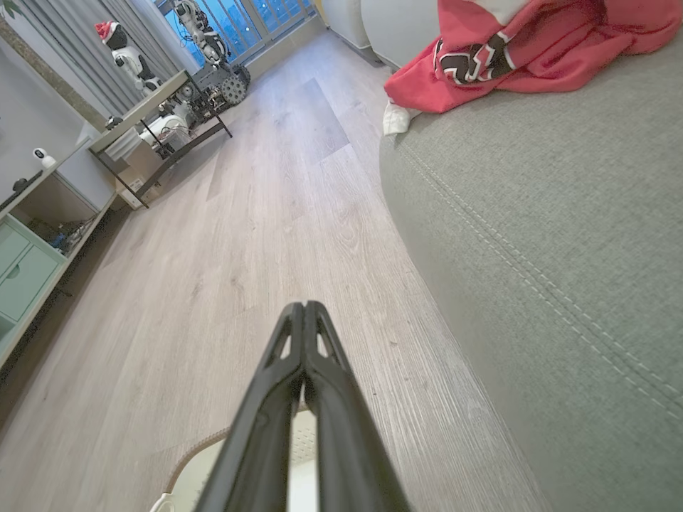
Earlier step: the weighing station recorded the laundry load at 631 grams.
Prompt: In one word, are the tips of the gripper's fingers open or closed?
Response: Closed

Prompt: Estimate depth: the low table at (153, 102). I need it in feet.
Response: 6.4ft.

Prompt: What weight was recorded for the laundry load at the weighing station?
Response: The recorded weight of the laundry load was 631 grams.

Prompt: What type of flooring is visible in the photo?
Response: Light wood-look planks

Prompt: Camera-to-surface at (146, 92) range (feet)?
Response: 9.6ft.

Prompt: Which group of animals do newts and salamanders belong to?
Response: Amphibians

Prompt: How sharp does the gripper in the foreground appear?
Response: The nearest parts of the gripper appear somewhat blurred.

